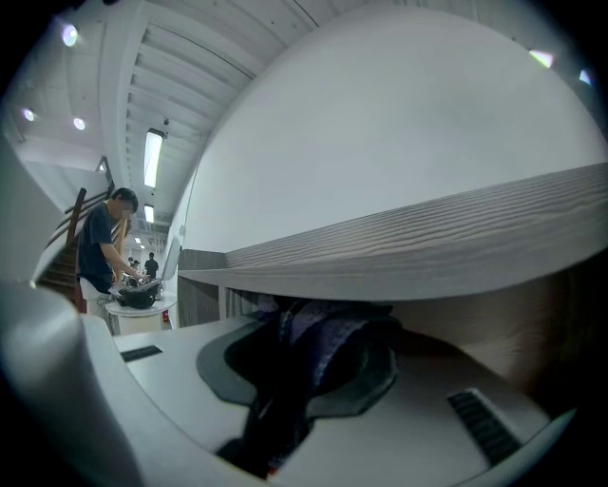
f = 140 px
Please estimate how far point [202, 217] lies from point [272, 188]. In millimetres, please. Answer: 587
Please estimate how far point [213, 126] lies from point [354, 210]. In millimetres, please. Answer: 2123
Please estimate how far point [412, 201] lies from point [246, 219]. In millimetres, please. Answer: 343
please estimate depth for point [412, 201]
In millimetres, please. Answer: 134
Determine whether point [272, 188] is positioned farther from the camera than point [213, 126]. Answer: Nope.
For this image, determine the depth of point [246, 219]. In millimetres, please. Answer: 352
